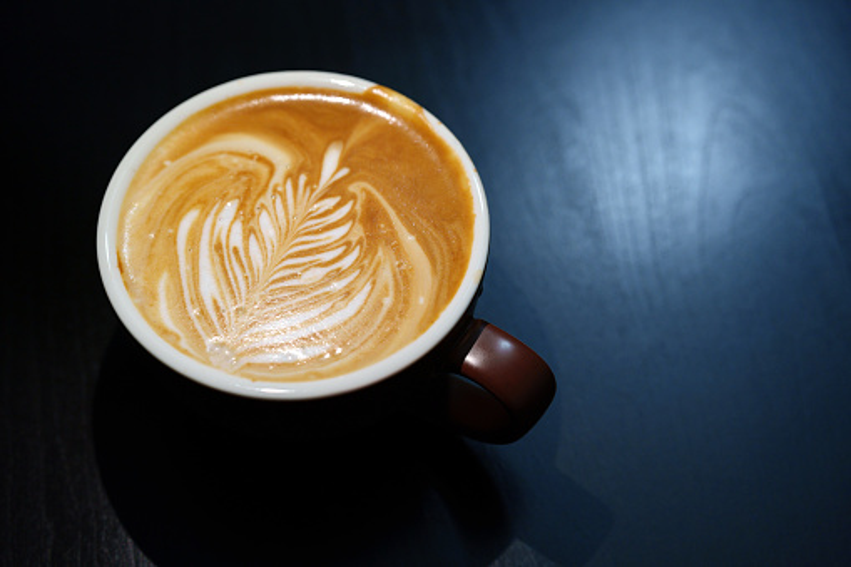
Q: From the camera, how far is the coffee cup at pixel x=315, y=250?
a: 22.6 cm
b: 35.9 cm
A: b
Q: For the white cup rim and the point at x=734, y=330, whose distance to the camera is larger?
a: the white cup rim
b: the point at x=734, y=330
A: b
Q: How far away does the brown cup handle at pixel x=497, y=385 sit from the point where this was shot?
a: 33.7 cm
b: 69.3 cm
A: a
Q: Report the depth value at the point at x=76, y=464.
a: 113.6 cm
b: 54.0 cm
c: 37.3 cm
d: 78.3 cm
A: c
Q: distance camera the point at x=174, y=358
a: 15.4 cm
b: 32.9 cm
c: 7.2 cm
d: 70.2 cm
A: b
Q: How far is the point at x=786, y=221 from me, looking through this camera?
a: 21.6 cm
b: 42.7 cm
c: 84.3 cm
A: b
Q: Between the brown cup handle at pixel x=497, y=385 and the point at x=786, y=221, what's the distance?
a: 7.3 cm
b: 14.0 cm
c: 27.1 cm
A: b
